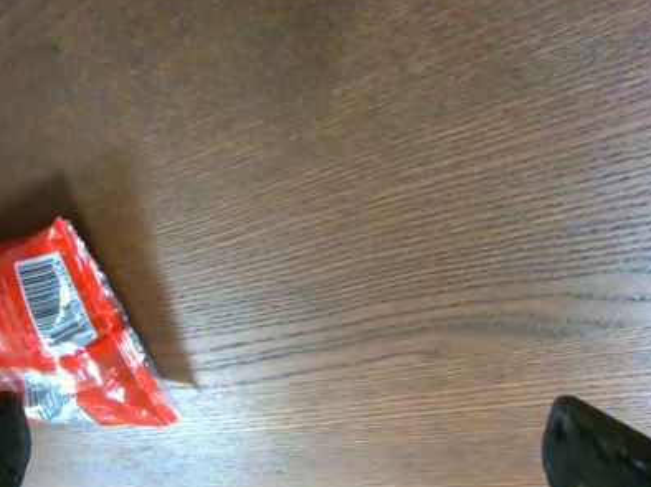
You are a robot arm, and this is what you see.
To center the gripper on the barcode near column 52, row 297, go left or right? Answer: left
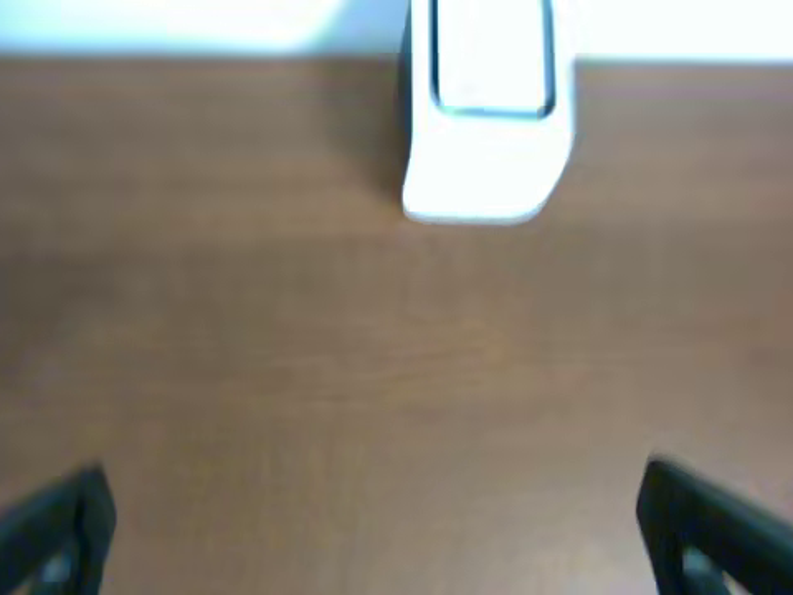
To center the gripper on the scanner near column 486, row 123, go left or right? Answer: right
